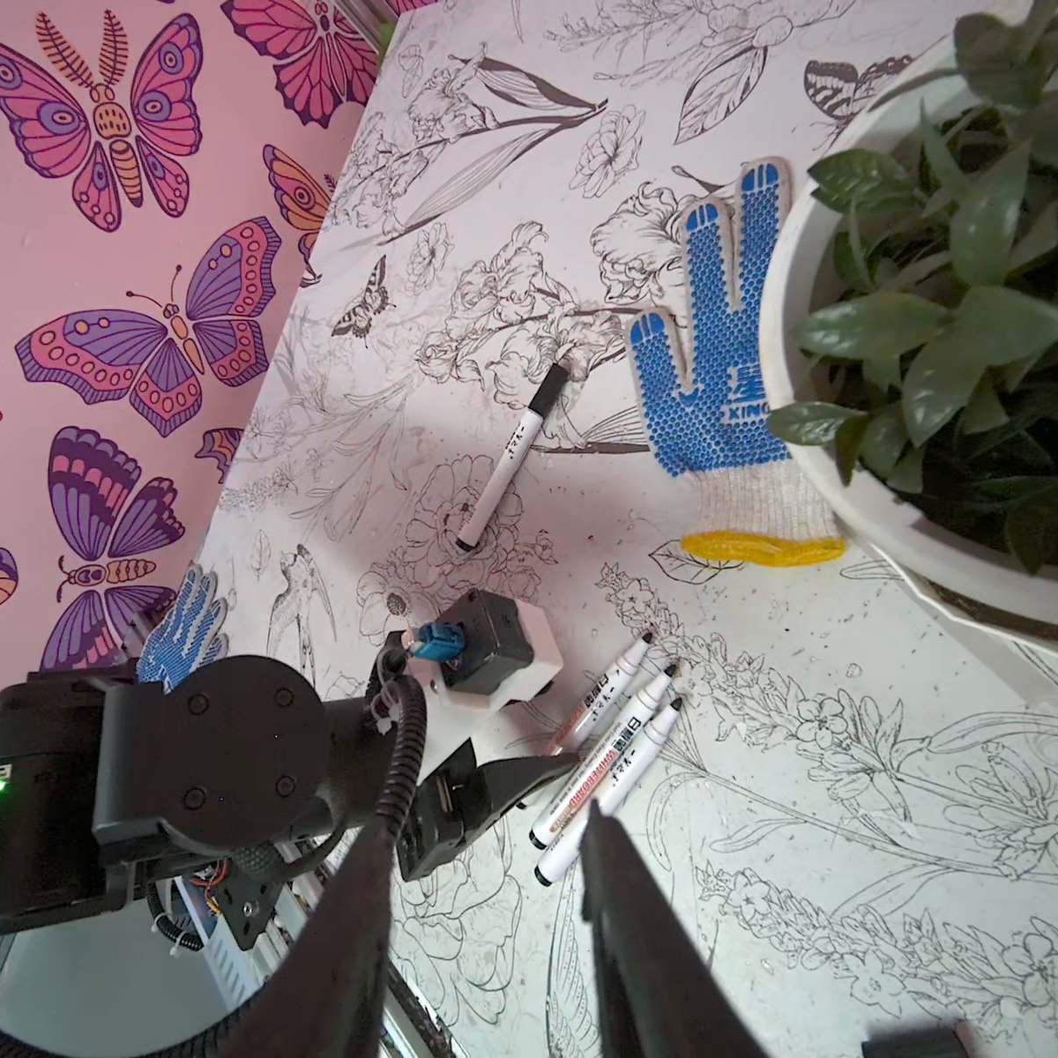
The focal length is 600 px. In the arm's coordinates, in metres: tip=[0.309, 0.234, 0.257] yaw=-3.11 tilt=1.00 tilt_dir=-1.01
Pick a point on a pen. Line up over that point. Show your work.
Pen: pixel (555, 380)
Spot straight below the gripper: (805, 779)
Error right in the image ≈ -0.111 m
Error up in the image ≈ 0.234 m
Image right, in the arm's axes = (cos(yaw), sin(yaw)) = (cos(-3.11), sin(-3.11)) = (-1.000, -0.032)
Image up, in the arm's axes = (-sin(yaw), cos(yaw)) = (0.032, -1.000)
Move = error right × image right + error up × image up = -0.111 × (-1.000, -0.032) + 0.234 × (0.032, -1.000) = (0.118, -0.230) m
Target = tip + move = (0.309, 0.234) + (0.118, -0.230) = (0.427, 0.004) m
Distance to move = √(0.118² + (-0.230)²) = 0.259 m
Already lined up (within 0.02 m)? 0.259 ≥ 0.02, so no
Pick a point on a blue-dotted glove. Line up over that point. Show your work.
Blue-dotted glove: pixel (767, 519)
Spot straight below the gripper: (805, 779)
Error right in the image ≈ 0.006 m (measured parallel to the ground, though from here the point appears left of the landing spot)
Error up in the image ≈ 0.114 m
Image right, in the arm's axes = (cos(yaw), sin(yaw)) = (cos(-3.11), sin(-3.11)) = (-1.000, -0.032)
Image up, in the arm's axes = (-sin(yaw), cos(yaw)) = (0.032, -1.000)
Move = error right × image right + error up × image up = 0.006 × (-1.000, -0.032) + 0.114 × (0.032, -1.000) = (-0.002, -0.114) m
Target = tip + move = (0.309, 0.234) + (-0.002, -0.114) = (0.307, 0.120) m
Distance to move = √((-0.002)² + (-0.114)²) = 0.114 m
Already lined up (within 0.02 m)? 0.114 ≥ 0.02, so no
